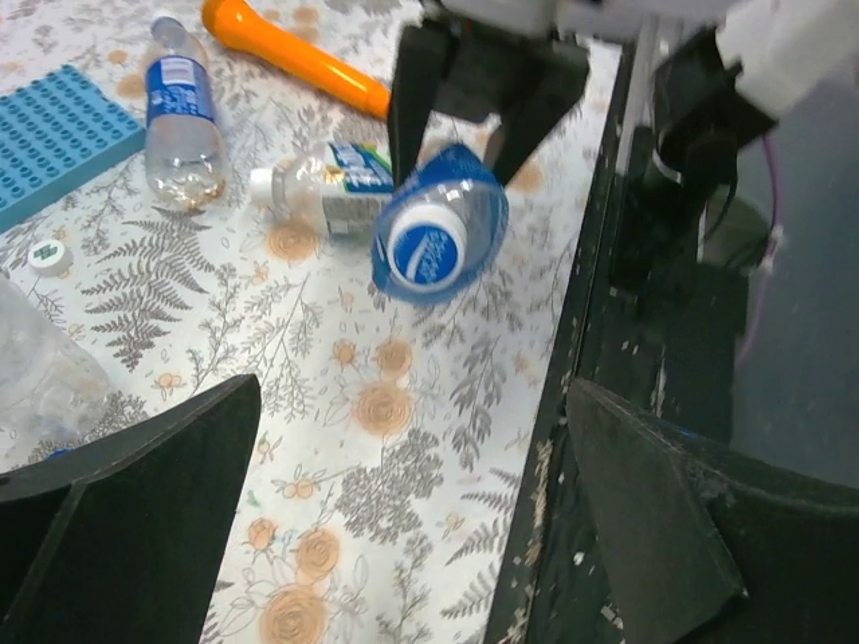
If only the gripper can be moved, which way, left or right, should it go in the camera image to line up with the bottle @ <185, 161>?
A) left B) right
Answer:
A
Swiping on a touchscreen showing this image from the bottle @ <185, 161> straight over to the white cap @ <48, 258>, would the swipe go right or left?
A) left B) right
Answer:
A
A person stands in front of the camera, facing it. Which of their hands, left or right, is nearer to the white cap @ <48, 258>?
A) right B) left
Answer:
A
